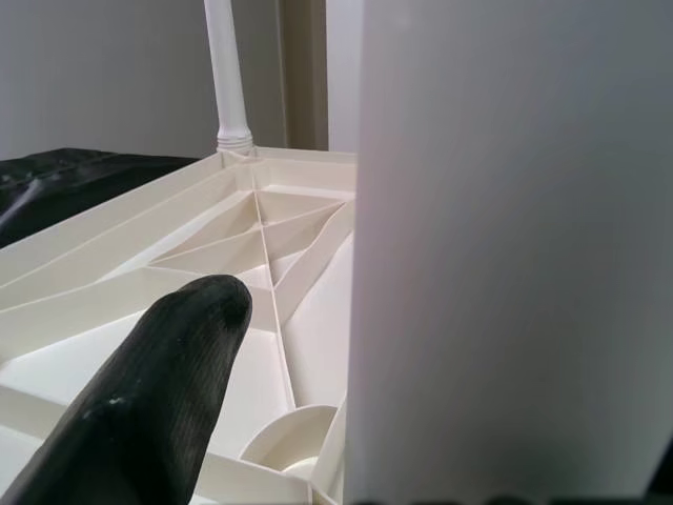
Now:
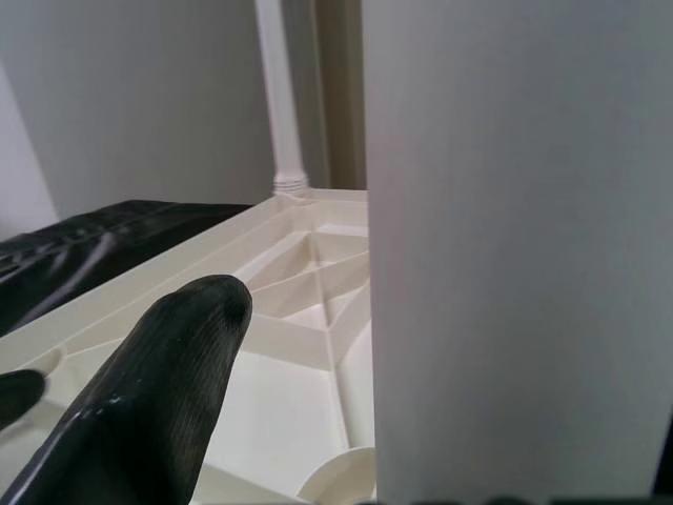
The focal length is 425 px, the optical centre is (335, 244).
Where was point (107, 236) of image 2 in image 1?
[36, 182]
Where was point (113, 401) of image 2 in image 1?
on the gripper
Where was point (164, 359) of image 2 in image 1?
on the gripper
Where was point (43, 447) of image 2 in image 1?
on the gripper
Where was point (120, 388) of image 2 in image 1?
on the gripper
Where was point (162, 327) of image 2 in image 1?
on the gripper
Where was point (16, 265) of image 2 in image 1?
out of view
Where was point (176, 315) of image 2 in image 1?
on the gripper
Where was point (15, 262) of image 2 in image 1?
out of view
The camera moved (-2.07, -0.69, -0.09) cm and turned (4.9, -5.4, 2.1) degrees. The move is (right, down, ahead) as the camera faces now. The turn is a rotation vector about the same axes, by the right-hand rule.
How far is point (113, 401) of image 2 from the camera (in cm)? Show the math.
Match in image 1: it moves with the camera, so can't triangulate
Estimated depth ~ 5.8 cm
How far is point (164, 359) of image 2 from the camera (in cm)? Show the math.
Match in image 1: it moves with the camera, so can't triangulate
Estimated depth ~ 6.5 cm
